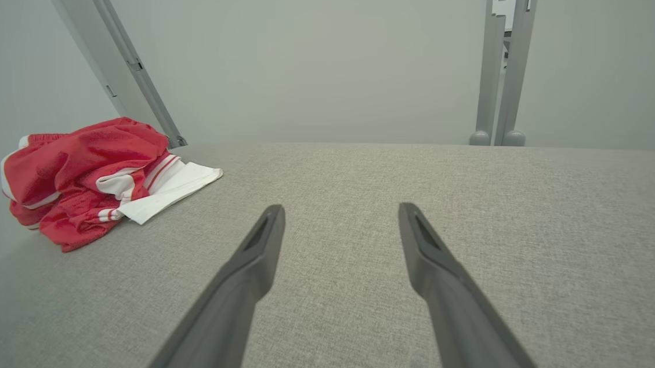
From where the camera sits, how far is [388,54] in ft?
2.022

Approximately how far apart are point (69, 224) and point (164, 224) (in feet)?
0.425

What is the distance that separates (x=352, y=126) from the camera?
0.752m

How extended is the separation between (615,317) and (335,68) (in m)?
0.649

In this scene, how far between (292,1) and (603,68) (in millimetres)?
615

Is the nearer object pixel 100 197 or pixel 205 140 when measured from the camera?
pixel 100 197

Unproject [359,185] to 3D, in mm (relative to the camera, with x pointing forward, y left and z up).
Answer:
(317, -36, -2)

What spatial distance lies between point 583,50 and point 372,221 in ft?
1.751

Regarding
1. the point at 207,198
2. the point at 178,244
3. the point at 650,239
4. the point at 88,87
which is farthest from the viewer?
the point at 88,87

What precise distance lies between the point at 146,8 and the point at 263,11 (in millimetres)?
382

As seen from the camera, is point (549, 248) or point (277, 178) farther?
point (277, 178)

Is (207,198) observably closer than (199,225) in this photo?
No

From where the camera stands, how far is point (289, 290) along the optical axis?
220mm

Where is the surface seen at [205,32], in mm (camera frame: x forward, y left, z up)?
(764, 325, 404)

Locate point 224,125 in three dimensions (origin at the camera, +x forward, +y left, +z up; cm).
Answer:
(93.1, 33.1, 18.8)

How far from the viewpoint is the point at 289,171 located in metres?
0.379

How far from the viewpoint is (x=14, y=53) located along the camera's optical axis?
2.095ft

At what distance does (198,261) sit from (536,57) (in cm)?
64.4

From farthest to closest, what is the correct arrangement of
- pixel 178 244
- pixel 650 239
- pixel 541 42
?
pixel 541 42, pixel 178 244, pixel 650 239

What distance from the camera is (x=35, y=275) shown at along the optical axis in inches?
12.54

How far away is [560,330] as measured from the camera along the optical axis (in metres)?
0.158

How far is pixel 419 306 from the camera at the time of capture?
7.40 inches

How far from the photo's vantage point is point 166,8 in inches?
30.28
